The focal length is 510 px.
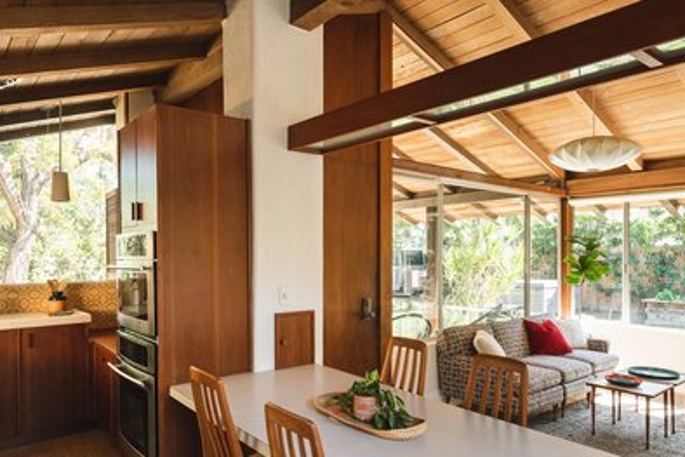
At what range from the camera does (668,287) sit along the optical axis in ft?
20.2

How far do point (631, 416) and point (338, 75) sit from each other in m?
4.02

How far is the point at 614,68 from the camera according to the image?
6.43 ft

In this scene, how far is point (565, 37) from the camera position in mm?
1905

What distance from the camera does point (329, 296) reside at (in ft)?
11.5

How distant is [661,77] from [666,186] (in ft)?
5.48

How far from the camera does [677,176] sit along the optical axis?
221 inches

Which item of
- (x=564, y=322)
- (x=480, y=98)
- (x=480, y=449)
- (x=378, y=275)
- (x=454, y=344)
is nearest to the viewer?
(x=480, y=449)

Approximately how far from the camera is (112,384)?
3.57 m

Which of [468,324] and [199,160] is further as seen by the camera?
[468,324]

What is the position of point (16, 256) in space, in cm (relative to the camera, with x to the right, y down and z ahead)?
(-339, 30, 524)

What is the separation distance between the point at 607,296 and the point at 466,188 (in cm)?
277

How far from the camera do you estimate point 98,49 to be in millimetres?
3551

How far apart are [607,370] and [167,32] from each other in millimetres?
5191

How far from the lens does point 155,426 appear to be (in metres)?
2.74

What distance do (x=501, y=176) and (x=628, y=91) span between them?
1.59 m

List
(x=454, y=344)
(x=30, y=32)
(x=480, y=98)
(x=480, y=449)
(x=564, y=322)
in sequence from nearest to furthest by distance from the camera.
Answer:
(x=480, y=449), (x=480, y=98), (x=30, y=32), (x=454, y=344), (x=564, y=322)

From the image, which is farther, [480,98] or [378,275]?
[378,275]

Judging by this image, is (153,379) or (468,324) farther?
(468,324)

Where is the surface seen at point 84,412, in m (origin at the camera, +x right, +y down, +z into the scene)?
(-2.08, 1.49, 4.02)

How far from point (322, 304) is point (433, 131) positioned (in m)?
2.58

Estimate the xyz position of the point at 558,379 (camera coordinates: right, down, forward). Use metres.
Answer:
(1.96, 1.38, 4.58)

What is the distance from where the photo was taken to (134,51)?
3.66m
